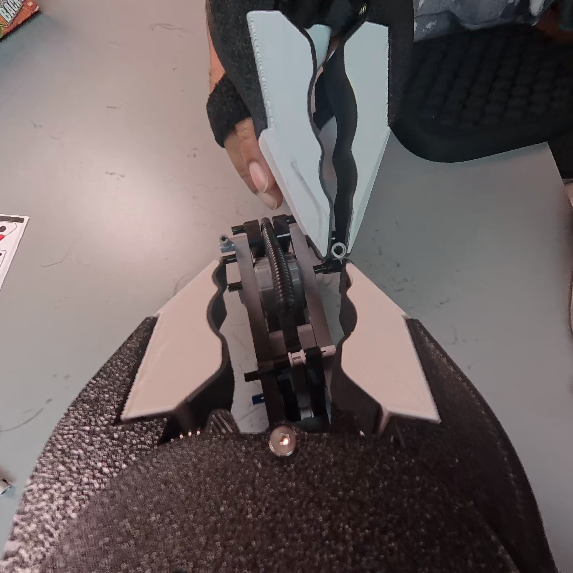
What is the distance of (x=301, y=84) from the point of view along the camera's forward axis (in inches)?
4.00

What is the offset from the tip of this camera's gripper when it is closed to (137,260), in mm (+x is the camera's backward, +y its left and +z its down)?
(-33, 115, -6)

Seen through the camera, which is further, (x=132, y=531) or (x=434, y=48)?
(x=434, y=48)

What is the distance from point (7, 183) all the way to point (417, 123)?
348 mm

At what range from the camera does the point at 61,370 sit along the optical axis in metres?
0.163

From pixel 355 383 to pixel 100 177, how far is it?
0.255 meters

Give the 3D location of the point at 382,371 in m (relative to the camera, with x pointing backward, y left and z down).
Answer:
(-0.072, -0.029, 0.025)

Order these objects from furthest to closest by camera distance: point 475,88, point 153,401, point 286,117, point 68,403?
point 475,88, point 68,403, point 286,117, point 153,401

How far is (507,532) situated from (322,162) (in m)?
0.124

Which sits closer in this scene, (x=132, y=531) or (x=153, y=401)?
(x=132, y=531)

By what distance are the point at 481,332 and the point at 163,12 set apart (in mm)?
435

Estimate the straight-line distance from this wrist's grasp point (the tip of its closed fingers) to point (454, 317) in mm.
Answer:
130

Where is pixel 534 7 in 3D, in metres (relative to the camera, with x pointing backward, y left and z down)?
(-0.207, -0.214, -0.241)

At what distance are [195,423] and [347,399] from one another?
4.4 centimetres

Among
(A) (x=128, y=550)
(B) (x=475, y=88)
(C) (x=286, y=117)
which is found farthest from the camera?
(B) (x=475, y=88)

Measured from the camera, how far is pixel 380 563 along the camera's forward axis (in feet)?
0.122

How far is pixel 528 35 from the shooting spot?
0.738ft

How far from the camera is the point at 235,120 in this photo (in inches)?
4.59

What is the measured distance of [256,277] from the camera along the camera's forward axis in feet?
0.417

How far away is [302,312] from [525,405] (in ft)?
0.542

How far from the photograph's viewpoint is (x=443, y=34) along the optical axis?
224 mm

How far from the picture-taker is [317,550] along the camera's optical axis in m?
0.038

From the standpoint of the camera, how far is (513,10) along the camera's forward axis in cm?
21.6

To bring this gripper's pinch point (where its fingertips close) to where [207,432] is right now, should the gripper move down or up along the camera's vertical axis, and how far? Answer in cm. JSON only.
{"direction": "down", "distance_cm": 5.0}

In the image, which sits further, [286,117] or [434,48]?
[434,48]

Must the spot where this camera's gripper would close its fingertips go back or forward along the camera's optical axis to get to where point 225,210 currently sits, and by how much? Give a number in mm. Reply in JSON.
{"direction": "forward", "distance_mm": 45}

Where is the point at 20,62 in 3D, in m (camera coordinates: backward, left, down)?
(-0.238, 0.263, -0.222)
